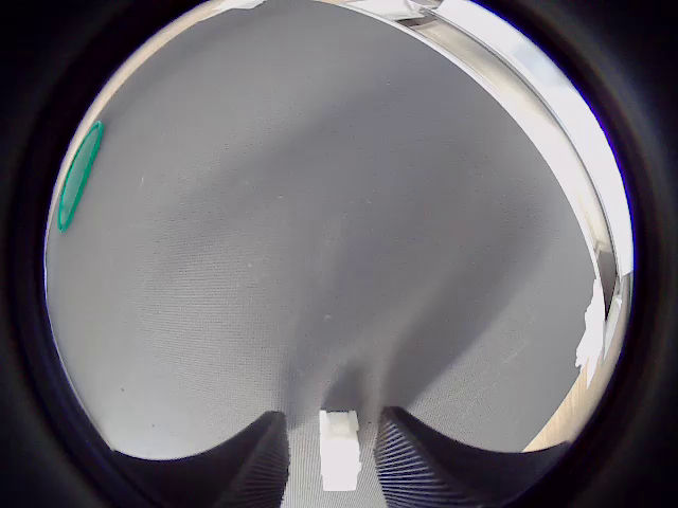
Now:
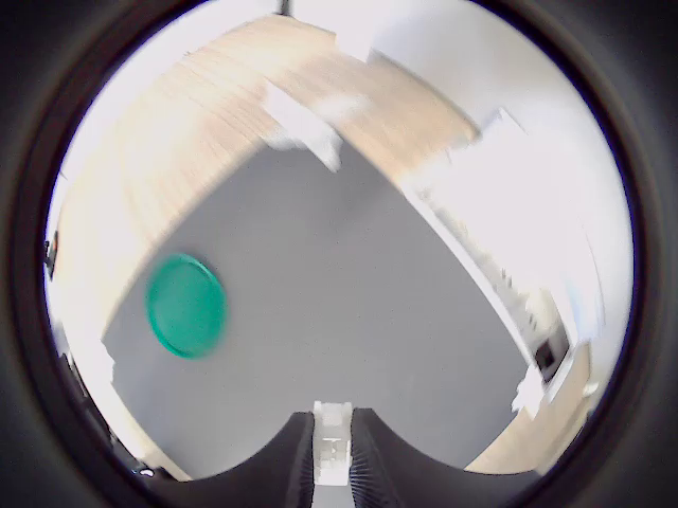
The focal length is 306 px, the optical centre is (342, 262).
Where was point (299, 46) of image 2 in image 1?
out of view
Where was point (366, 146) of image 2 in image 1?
out of view
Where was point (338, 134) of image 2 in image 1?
out of view
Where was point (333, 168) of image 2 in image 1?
[250, 7]
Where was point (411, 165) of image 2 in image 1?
out of view
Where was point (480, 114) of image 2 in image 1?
out of view
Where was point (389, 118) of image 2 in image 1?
out of view
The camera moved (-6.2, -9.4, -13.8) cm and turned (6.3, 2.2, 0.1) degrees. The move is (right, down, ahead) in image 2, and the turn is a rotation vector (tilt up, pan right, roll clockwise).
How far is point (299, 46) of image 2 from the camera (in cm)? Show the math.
Same point in image 1: out of view, so can't triangulate
Depth ≈ 27.6 cm
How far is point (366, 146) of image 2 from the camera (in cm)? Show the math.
Same point in image 1: out of view, so can't triangulate
Depth ≈ 25.4 cm
